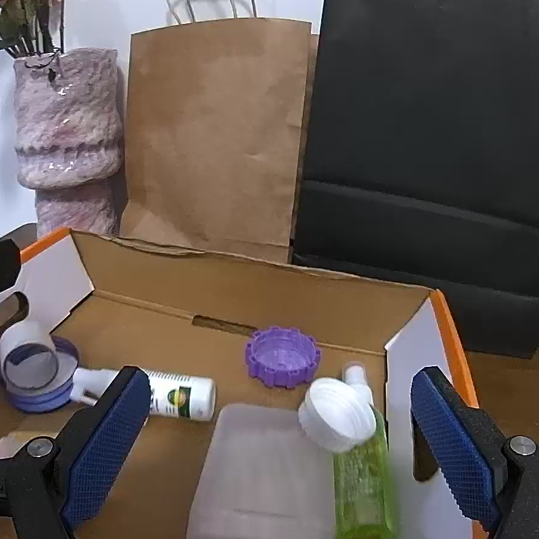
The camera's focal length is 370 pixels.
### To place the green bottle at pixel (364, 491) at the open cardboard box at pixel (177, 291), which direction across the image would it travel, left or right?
Left

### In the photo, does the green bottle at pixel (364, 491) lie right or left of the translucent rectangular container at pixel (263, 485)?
Right

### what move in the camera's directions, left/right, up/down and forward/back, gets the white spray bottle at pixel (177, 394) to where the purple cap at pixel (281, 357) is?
0.062m right, 0.013m up, 0.048m forward

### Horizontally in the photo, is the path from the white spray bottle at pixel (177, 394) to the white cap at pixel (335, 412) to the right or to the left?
Right

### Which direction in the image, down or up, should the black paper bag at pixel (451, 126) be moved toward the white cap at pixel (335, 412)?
Down

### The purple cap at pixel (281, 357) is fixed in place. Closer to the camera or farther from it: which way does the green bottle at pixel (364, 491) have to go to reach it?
Farther

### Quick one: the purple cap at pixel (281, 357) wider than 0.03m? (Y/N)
Y

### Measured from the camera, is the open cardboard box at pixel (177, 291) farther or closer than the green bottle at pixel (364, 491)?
Farther

